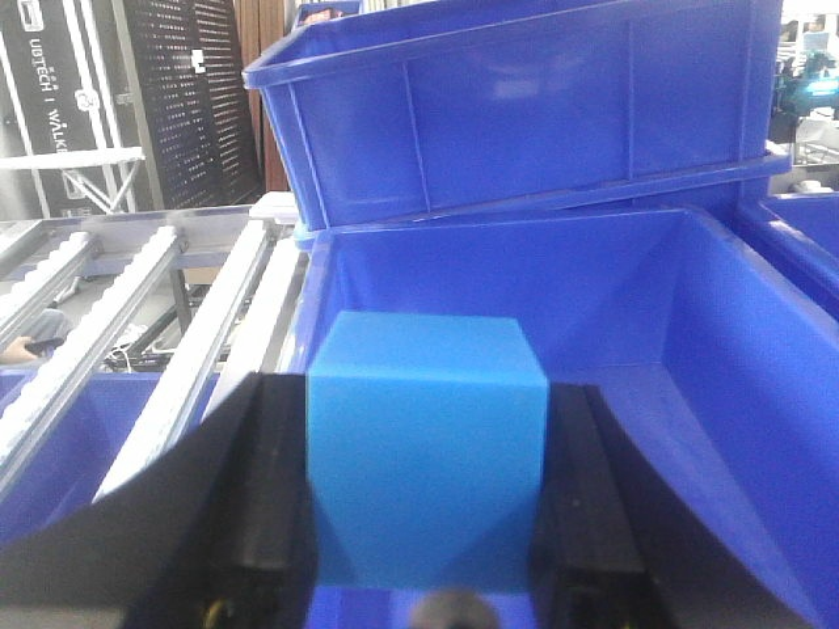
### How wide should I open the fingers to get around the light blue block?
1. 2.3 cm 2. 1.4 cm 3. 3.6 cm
3. 3.6 cm

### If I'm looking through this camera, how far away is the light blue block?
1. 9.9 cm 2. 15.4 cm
1. 9.9 cm

